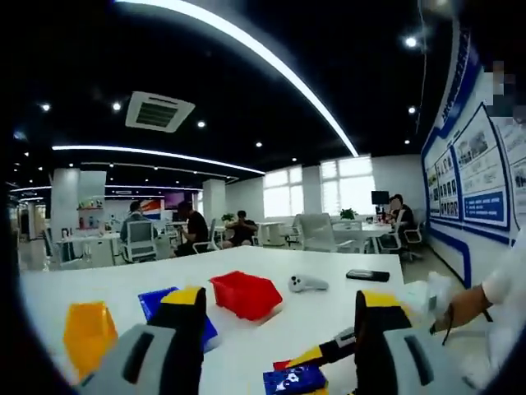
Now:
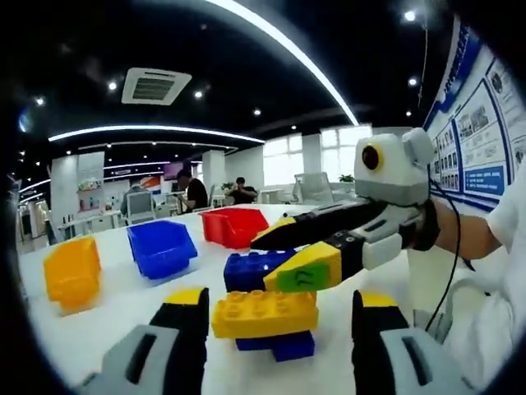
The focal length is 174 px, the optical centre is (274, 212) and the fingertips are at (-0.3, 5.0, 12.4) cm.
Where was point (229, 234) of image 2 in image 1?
[242, 305]
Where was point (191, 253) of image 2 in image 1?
[213, 334]
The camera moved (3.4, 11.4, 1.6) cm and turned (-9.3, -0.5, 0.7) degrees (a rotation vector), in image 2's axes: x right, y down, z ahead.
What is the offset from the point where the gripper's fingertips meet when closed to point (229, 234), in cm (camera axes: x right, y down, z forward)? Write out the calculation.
In image 1: (242, 305)
Lens distortion: too large to triangulate
Estimated depth ≈ 37.4 cm
Right of the camera ≈ -10.0 cm
Down from the camera ≈ 4.7 cm
From the fingertips = (right, down, depth) - fingertips = (-10.0, 4.7, 37.4) - (-0.3, 5.0, 12.4) = (-9.7, -0.3, 25.0) cm
Between the fingers? no
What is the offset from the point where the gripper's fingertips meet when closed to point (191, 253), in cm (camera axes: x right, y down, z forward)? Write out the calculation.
In image 1: (213, 334)
Lens distortion: too large to triangulate
Estimated depth ≈ 27.8 cm
Right of the camera ≈ -14.9 cm
Down from the camera ≈ 7.3 cm
From the fingertips = (right, down, depth) - fingertips = (-14.9, 7.3, 27.8) - (-0.3, 5.0, 12.4) = (-14.6, 2.3, 15.4) cm
Between the fingers? no
